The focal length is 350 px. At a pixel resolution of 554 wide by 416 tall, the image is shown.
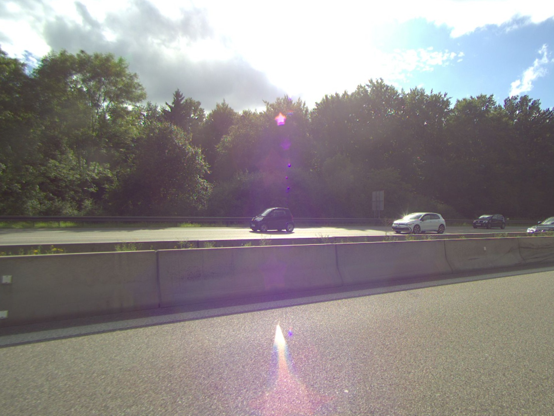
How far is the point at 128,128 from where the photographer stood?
30528mm

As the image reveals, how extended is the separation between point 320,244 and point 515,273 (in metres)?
5.23

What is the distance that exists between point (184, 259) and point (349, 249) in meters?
3.46

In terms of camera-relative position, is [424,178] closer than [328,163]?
No

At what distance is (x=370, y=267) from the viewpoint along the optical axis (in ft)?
24.8

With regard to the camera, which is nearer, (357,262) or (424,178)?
(357,262)

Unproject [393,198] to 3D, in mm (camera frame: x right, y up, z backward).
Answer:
(14140, 1064, -42151)

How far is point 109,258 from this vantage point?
5.21 m

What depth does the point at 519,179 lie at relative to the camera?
63548mm

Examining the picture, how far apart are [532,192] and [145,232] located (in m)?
69.5

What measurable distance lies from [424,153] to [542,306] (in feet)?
199

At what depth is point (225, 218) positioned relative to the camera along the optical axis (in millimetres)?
27831

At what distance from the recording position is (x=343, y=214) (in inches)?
1547

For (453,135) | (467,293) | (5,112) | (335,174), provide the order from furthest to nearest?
(453,135) → (335,174) → (5,112) → (467,293)

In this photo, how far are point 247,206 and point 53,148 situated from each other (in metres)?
23.1

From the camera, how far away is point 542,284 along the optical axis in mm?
7295

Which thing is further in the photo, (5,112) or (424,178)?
(424,178)

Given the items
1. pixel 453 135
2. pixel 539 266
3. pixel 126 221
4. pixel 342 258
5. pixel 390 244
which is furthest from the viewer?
pixel 453 135

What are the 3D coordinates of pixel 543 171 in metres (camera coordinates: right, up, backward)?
(54.69, 7.09, -70.75)

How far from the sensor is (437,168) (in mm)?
57196

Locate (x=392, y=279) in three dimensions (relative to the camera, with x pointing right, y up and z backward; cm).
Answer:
(247, -148, -743)

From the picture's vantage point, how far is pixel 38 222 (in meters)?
23.1

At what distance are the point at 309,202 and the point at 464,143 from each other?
36.1 meters
